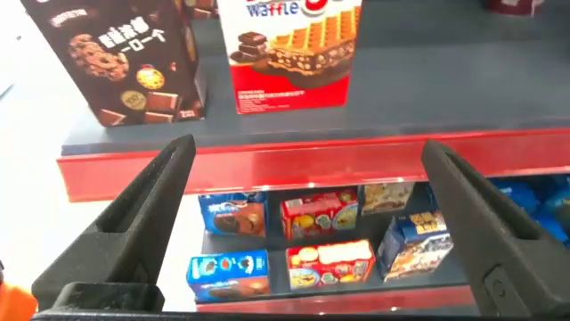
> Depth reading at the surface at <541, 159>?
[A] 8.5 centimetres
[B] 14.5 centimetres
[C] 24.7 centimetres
C
